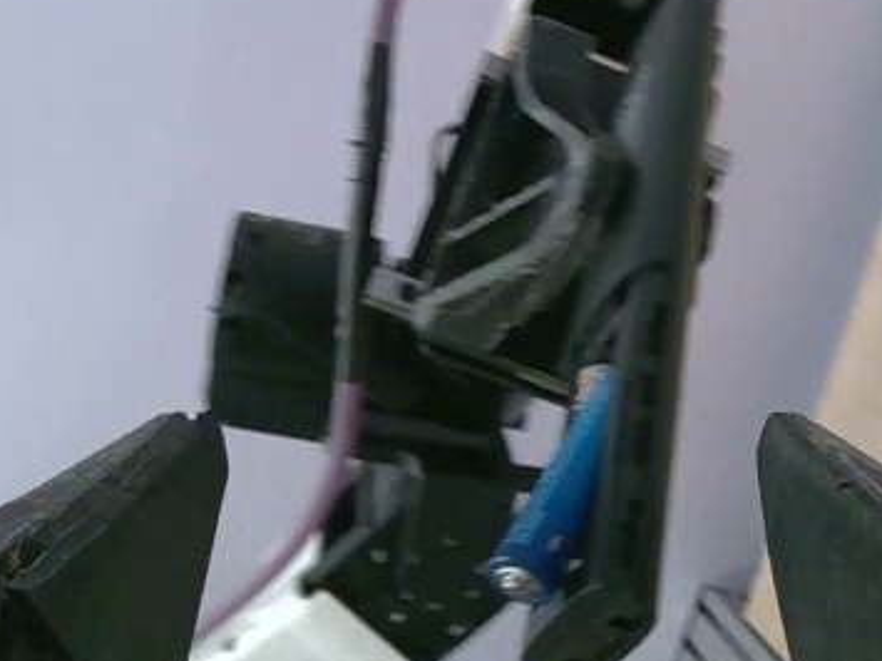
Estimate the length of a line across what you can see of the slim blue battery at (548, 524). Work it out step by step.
Physical size ≈ 3.4 cm
Endpoints: (512, 600), (610, 397)
Size in pixels = √((610 - 512)² + (600 - 397)²) = 225 px
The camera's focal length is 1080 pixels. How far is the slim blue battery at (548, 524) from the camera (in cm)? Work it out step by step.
Depth = focal length × physical size / size in pixels = 1080 × 3.4 / 225 = 16.3 cm
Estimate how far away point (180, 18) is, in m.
0.676
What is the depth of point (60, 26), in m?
0.664
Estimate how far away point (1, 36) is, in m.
0.659
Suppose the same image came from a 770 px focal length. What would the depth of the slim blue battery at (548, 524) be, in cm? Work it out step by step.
Depth = focal length × physical size / size in pixels = 770 × 3.4 / 225 = 11.6 cm
